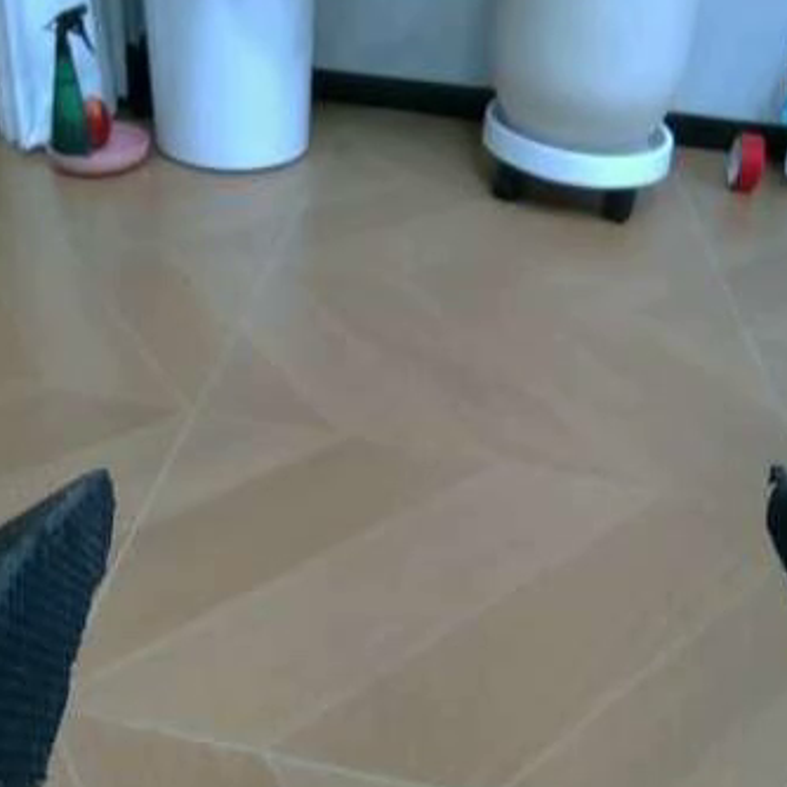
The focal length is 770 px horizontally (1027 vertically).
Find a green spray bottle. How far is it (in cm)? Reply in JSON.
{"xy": [69, 123], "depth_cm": 157.4}
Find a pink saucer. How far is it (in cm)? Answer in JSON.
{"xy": [126, 147], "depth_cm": 166.1}
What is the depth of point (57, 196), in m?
1.497
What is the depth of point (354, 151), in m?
1.767
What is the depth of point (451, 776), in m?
0.668
